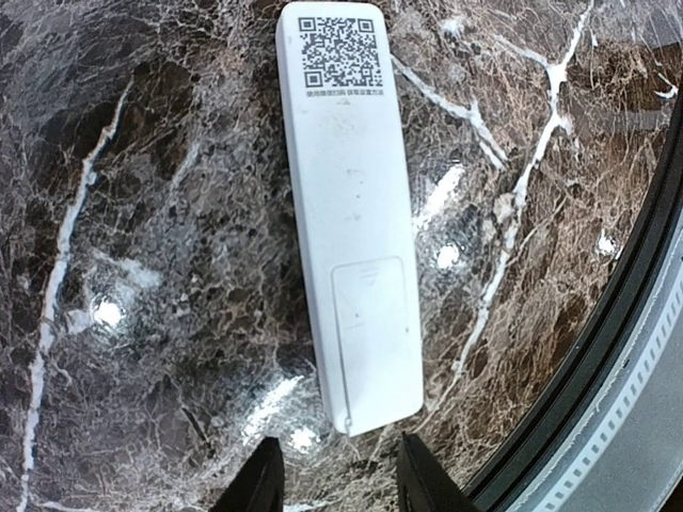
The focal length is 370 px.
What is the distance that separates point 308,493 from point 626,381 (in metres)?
0.23

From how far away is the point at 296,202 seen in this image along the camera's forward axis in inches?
4.33

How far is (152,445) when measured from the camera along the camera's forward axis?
124 millimetres

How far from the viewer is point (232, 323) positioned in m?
0.13

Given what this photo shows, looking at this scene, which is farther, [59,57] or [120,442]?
[120,442]

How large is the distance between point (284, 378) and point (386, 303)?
5.1 centimetres

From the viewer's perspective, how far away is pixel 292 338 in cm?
13.3

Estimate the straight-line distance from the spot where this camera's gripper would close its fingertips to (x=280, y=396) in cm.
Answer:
4.8

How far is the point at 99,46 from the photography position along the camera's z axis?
10.1 centimetres

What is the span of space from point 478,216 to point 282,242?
83 mm

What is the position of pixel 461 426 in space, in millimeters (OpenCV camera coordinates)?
(64, 83, 161)

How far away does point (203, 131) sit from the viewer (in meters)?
0.12

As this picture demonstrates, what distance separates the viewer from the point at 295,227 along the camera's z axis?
12.8 cm

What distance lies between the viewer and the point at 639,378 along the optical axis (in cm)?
20.4

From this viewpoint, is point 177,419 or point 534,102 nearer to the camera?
point 177,419

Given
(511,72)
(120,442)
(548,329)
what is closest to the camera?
(120,442)

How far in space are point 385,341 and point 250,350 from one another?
0.05 metres

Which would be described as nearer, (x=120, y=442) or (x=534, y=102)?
(x=120, y=442)

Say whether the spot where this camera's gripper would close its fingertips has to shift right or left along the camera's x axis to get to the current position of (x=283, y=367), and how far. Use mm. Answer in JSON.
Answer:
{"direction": "left", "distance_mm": 21}

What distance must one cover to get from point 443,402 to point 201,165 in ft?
0.47

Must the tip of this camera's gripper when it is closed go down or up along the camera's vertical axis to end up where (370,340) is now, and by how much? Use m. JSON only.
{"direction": "up", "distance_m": 0.027}

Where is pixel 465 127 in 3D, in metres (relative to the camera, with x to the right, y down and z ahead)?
(0.056, -0.054, 0.140)

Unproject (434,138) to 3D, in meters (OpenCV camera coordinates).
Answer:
(0.041, -0.048, 0.137)

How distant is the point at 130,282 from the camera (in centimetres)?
11.6

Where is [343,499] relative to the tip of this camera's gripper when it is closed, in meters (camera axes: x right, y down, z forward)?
(0.003, 0.062, 0.057)

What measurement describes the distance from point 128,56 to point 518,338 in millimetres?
208

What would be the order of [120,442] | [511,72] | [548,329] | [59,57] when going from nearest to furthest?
[59,57]
[120,442]
[511,72]
[548,329]
